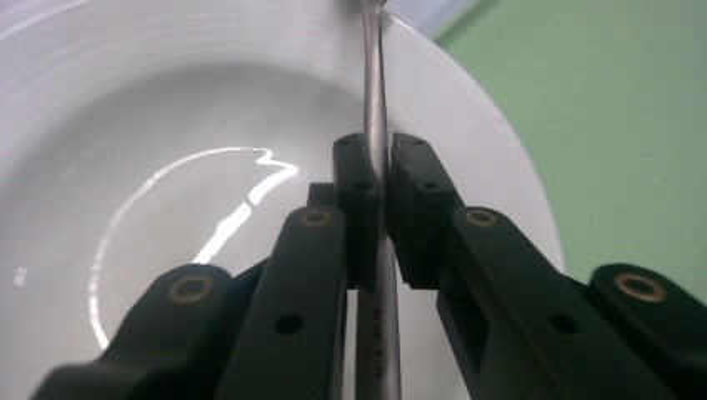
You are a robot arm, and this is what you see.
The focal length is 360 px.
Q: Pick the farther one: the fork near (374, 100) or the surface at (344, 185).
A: The fork near (374, 100).
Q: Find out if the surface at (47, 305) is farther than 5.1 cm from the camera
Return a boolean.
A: True
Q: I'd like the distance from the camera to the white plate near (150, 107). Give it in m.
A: 0.12 m.
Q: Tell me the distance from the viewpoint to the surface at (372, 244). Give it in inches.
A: 3 in.
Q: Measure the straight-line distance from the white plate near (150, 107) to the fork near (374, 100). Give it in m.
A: 0.08 m.
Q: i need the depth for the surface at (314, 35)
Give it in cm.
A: 13 cm.
